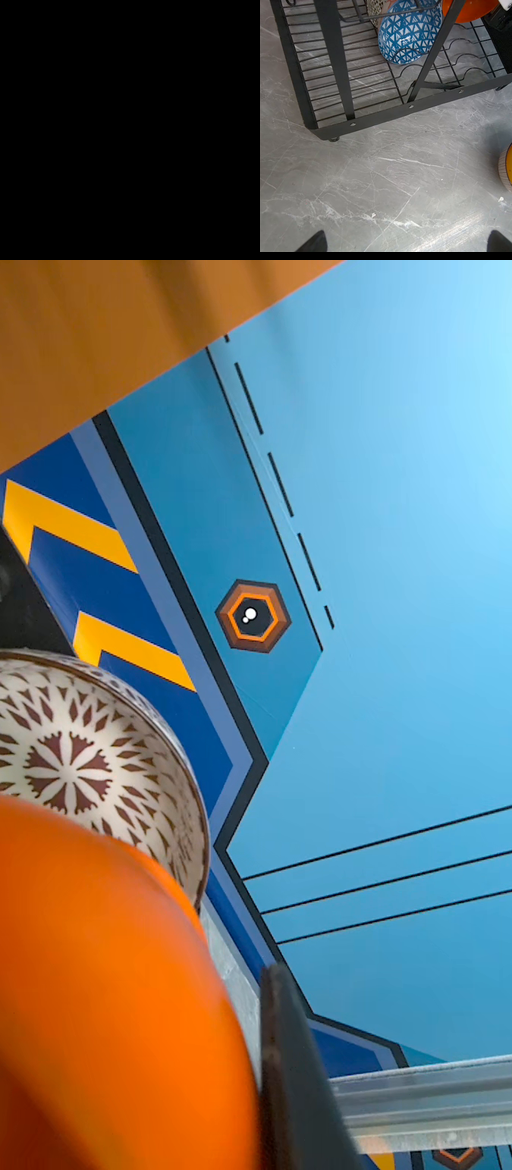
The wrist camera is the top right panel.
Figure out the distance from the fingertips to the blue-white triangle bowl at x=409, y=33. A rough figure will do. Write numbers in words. thirty-five centimetres
